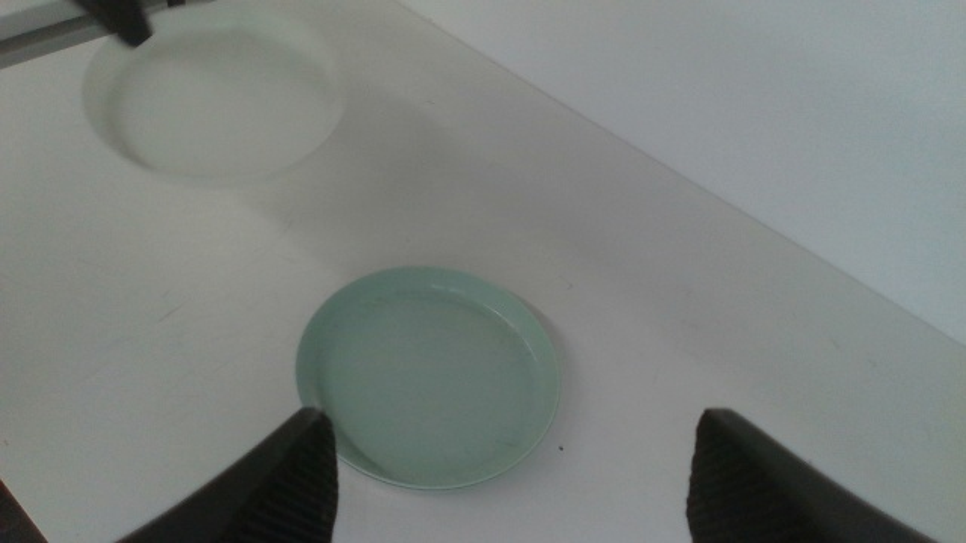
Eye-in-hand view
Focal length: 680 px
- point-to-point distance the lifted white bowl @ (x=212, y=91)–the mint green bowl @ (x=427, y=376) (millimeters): 333
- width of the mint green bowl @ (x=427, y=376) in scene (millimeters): 188
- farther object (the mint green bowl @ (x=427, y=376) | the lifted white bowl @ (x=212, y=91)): lifted white bowl
